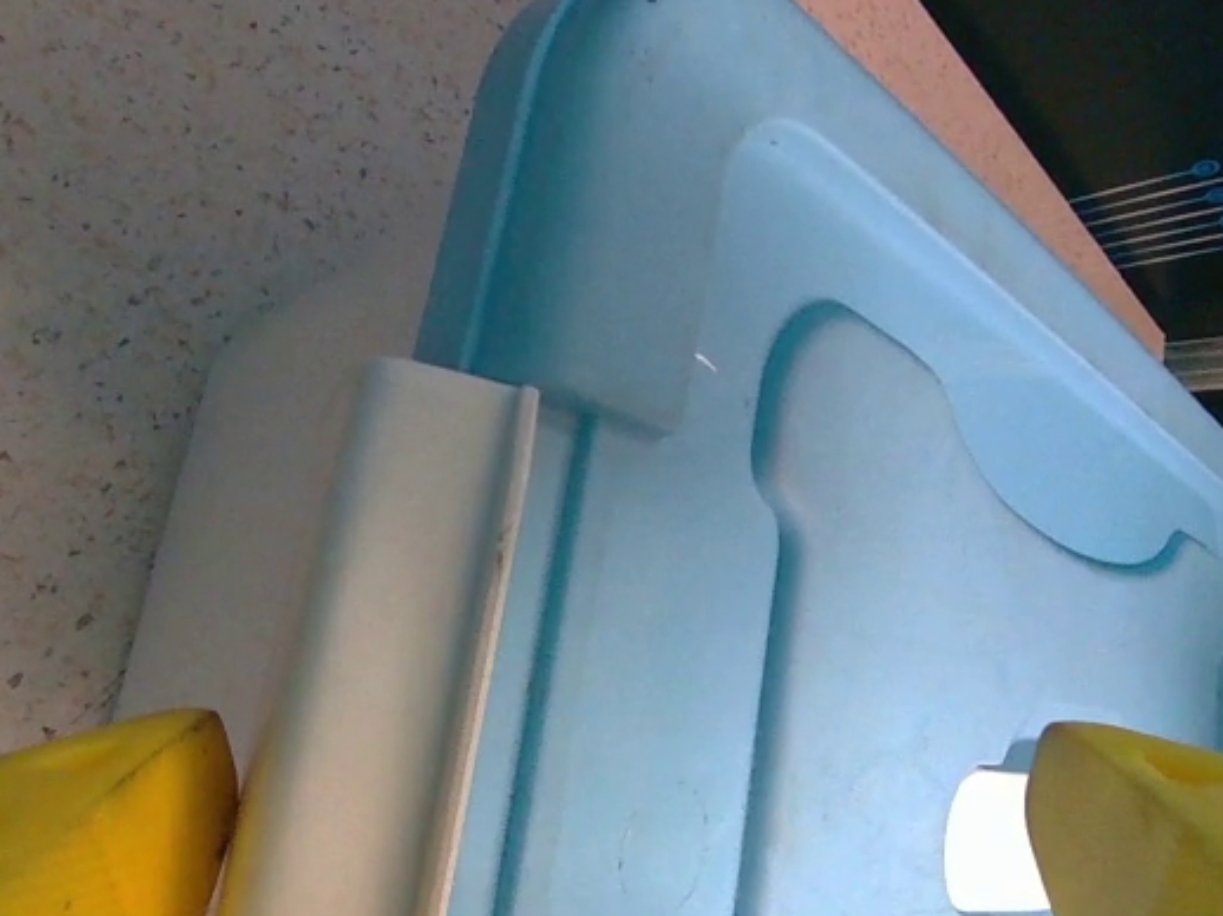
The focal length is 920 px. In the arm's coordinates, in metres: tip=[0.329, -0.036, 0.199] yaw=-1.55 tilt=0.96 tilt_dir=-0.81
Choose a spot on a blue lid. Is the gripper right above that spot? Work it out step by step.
Blue lid: pixel (881, 513)
Going straight down, the gripper lands at: (572, 754)
Gap right in the image ≈ 0.064 m
Gap up in the image ≈ 0.027 m
Image right, in the arm's axes = (cos(yaw), sin(yaw)) = (cos(-1.55), sin(-1.55)) = (0.021, -1.000)
Image up, in the arm's axes = (-sin(yaw), cos(yaw)) = (1.000, 0.021)
Move = gap right · image right + gap up · image up = 0.064 · (0.021, -1.000) + 0.027 · (1.000, 0.021) = (0.028, -0.063) m
Target = tip + move = (0.329, -0.036) + (0.028, -0.063) = (0.357, -0.099) m
Distance to move = √(0.028² + (-0.063)²) = 0.069 m
Lined up (within 0.02 m)? 0.069 ≥ 0.02, so no
